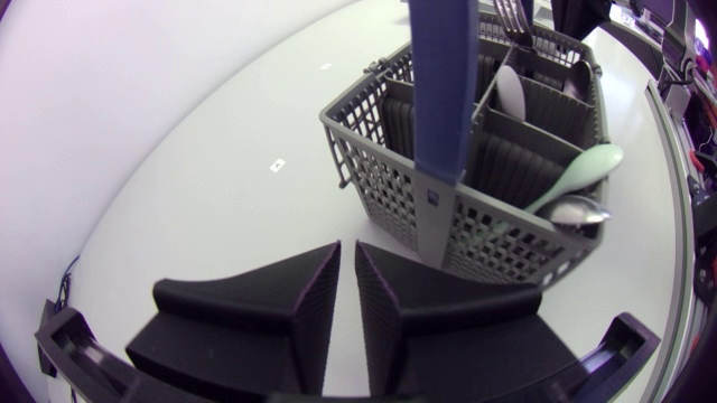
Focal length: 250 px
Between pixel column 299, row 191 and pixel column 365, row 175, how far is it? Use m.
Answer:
0.118 meters.
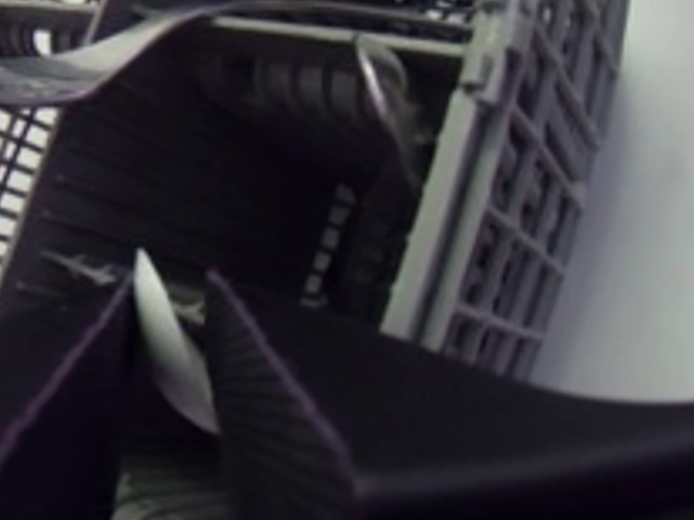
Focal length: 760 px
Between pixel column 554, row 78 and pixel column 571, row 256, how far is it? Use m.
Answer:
0.080 meters.
